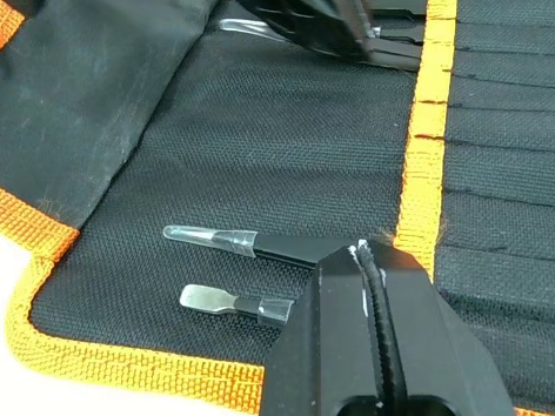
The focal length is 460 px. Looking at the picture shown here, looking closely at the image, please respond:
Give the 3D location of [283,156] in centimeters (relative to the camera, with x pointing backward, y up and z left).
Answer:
(-13.3, 1.4, -0.2)

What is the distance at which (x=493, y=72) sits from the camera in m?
0.14

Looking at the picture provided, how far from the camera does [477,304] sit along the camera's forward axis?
9.7cm

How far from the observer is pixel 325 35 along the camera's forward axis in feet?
0.47

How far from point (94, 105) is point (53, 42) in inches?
0.94

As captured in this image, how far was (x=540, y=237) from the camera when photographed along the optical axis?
10.1cm

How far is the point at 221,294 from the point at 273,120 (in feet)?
0.19

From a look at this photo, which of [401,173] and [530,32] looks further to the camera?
[530,32]

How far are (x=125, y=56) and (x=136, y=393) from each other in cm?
11.0

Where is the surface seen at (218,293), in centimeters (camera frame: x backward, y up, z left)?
(-11.2, -2.1, 1.4)

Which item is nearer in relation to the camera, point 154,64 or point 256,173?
point 256,173

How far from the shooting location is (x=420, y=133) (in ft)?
0.42

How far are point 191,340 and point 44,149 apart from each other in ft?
0.25

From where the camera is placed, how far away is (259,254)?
11.5 cm

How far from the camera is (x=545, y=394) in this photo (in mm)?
84

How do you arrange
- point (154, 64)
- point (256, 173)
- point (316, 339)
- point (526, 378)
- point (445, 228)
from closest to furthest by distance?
1. point (316, 339)
2. point (526, 378)
3. point (445, 228)
4. point (256, 173)
5. point (154, 64)

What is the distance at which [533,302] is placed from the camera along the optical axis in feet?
0.31

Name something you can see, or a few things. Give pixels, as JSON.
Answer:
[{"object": "orange band", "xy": [422, 148]}]
